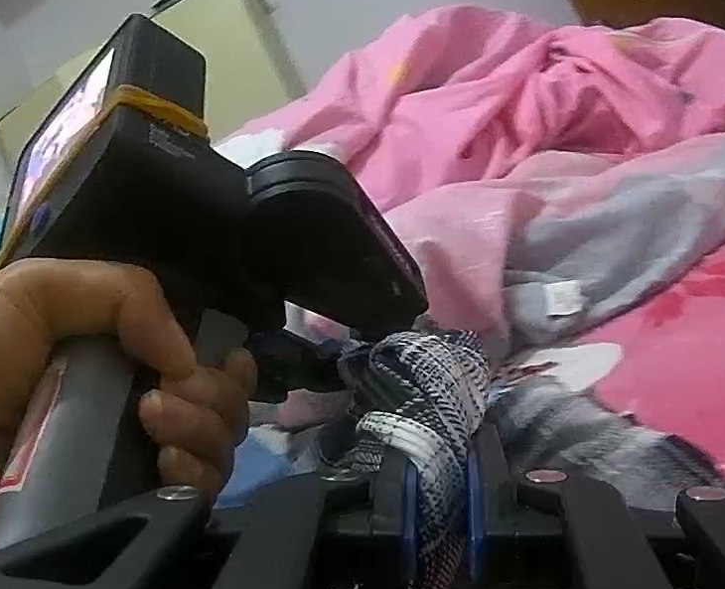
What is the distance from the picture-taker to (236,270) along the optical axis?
0.747 ft

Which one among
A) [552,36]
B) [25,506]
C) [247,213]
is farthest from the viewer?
[552,36]

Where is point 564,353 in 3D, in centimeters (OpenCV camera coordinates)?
(15.5, 4.6, 55.9)

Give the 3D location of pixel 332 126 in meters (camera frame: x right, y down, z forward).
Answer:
(-0.038, -0.200, 0.874)

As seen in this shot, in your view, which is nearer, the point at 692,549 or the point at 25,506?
the point at 692,549

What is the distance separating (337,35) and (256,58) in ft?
1.45

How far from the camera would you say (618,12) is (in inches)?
83.80

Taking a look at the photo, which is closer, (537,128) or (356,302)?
(356,302)

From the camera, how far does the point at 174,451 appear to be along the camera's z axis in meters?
0.19

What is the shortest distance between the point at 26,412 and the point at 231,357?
7.2 centimetres

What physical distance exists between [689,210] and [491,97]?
0.40m

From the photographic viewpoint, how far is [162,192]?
0.20 meters

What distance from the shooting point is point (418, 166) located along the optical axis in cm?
86.7

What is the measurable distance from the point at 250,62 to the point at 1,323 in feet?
7.31

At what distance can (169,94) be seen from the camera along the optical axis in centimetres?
22.1

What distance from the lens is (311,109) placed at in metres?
0.88

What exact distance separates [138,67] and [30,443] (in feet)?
0.38

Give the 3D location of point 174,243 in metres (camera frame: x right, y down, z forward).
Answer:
(-0.055, -0.014, 0.213)

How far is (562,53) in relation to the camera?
103.3 centimetres

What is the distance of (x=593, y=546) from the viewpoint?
0.07m

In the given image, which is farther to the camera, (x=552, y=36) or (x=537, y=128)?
(x=552, y=36)

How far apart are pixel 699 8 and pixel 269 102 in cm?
147.9

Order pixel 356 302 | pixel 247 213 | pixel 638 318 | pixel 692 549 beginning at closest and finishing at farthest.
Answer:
1. pixel 692 549
2. pixel 247 213
3. pixel 356 302
4. pixel 638 318
